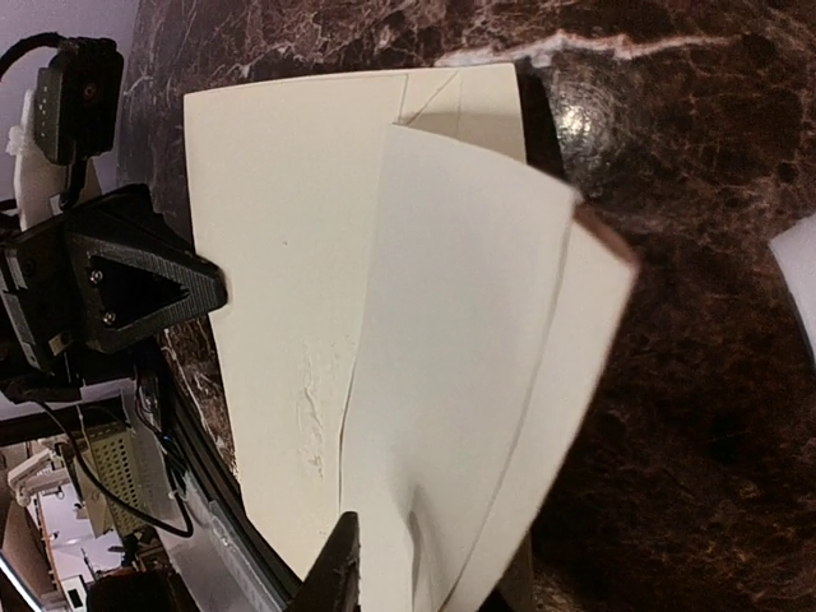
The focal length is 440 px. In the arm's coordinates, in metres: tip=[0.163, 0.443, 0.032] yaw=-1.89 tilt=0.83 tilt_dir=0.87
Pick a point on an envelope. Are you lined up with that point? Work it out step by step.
Envelope: pixel (284, 153)
Where the gripper would land if lowered straight down: (454, 493)
Error right in the image ≈ -0.054 m
Error up in the image ≈ 0.092 m
Image right, in the arm's axes = (cos(yaw), sin(yaw)) = (cos(-1.89), sin(-1.89)) = (-0.314, -0.949)
Image up, in the arm's axes = (-sin(yaw), cos(yaw)) = (0.949, -0.314)
Move = error right × image right + error up × image up = -0.054 × (-0.314, -0.949) + 0.092 × (0.949, -0.314) = (0.104, 0.022) m
Goal = tip + move = (0.163, 0.443) + (0.104, 0.022) = (0.267, 0.465) m
Distance to move = √(0.104² + 0.022²) = 0.106 m
Lined up (within 0.02 m)? 0.106 ≥ 0.02, so no
